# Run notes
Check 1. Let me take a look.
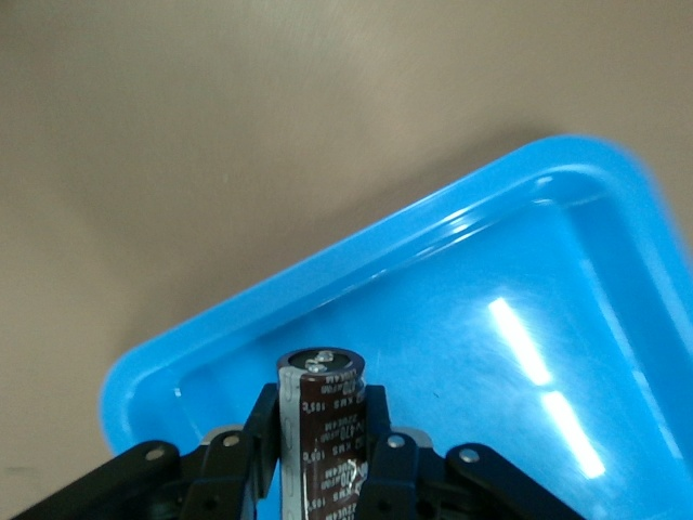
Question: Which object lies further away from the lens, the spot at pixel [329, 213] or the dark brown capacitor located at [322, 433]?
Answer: the spot at pixel [329, 213]

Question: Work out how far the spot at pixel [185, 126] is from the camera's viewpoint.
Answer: ~209 mm

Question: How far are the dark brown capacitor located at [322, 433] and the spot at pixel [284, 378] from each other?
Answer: ~21 mm

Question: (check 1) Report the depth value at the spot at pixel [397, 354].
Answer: ~208 mm

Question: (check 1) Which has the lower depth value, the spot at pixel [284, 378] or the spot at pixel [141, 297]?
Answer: the spot at pixel [284, 378]

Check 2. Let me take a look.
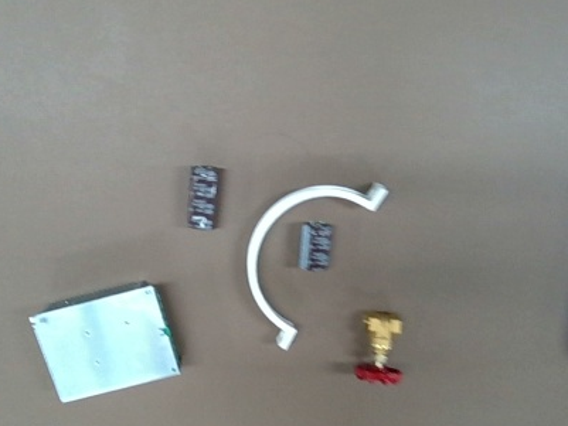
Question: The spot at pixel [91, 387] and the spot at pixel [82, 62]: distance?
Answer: ~328 mm

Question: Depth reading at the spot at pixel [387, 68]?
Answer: ~568 mm

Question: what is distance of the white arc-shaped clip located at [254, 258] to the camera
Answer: ~564 mm

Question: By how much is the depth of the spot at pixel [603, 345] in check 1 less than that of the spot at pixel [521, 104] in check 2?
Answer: 390 mm

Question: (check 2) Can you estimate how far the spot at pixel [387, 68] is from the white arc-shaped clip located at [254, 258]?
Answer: ~234 mm

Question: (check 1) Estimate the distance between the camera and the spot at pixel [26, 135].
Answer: ~219 mm

